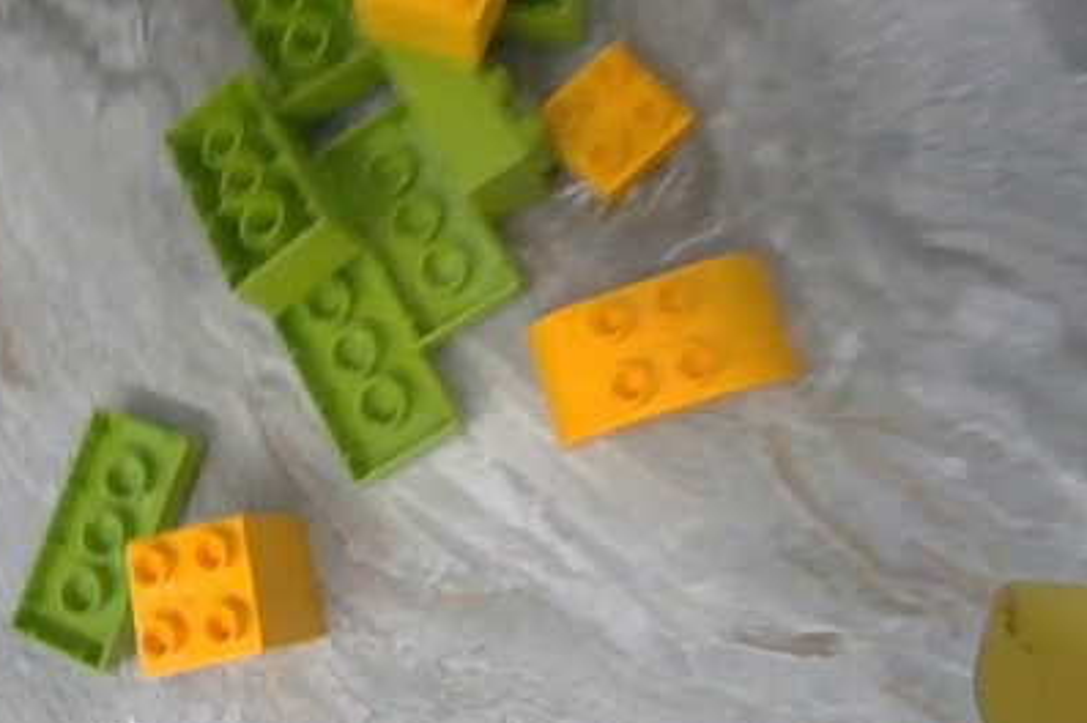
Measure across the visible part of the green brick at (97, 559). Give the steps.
Physical span ≈ 6.3 cm
Edge pixels: (60, 651), (152, 425)
Apparent span = √((152 - 60)² + (651 - 425)²) = 244 px
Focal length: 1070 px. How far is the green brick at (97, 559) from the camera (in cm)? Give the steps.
Depth = focal length × physical span / apparent span = 1070 × 6.3 / 244 = 27.6 cm
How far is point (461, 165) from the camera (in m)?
0.266
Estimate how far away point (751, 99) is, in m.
0.284
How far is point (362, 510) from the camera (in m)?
0.283
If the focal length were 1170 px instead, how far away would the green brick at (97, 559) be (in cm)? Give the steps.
Depth = focal length × physical span / apparent span = 1170 × 6.3 / 244 = 30.2 cm
